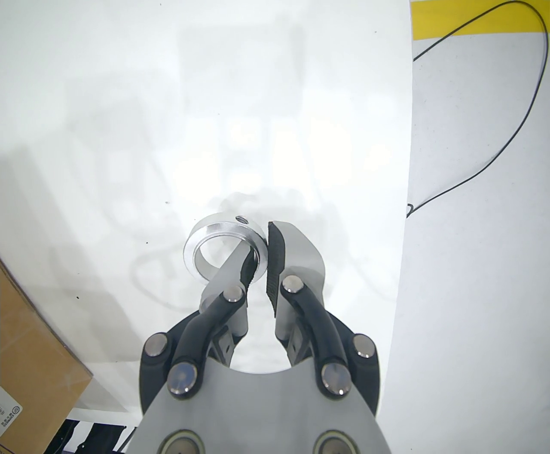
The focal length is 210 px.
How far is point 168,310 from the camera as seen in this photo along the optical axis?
18.9 centimetres

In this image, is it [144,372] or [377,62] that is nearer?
[144,372]

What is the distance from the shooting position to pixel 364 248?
5.97 inches

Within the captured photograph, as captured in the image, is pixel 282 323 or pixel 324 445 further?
pixel 282 323

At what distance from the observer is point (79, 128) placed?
0.13 m

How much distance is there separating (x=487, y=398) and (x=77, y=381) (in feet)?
6.72

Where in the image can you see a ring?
(214, 222)

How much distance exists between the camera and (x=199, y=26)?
102 mm

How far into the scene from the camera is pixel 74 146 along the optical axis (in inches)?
5.15

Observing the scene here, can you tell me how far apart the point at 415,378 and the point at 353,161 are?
1.42m

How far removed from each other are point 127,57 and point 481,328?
4.686ft

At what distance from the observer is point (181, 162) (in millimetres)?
133

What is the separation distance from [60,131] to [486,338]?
5.028 ft

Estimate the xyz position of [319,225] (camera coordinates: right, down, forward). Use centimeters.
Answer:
(3.4, -0.1, 14.6)

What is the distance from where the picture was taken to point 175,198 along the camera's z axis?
14.4 centimetres

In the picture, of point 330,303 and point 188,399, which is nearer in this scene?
point 188,399

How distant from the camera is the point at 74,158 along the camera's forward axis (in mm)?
134

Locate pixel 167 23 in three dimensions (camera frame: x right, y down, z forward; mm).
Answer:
(-54, -108, 101)
